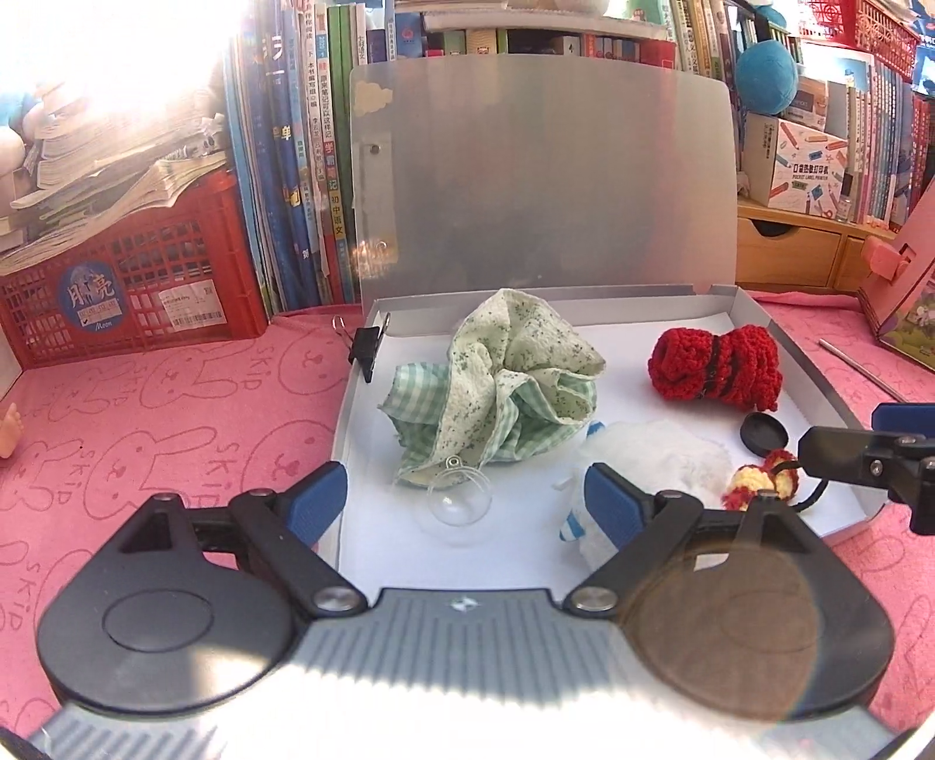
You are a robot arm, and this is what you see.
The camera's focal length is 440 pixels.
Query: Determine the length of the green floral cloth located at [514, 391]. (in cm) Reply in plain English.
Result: Maybe 11.1 centimeters.
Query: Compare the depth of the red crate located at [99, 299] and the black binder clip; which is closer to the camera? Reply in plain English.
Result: The black binder clip is closest.
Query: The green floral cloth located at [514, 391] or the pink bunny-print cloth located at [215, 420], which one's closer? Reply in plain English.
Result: The green floral cloth.
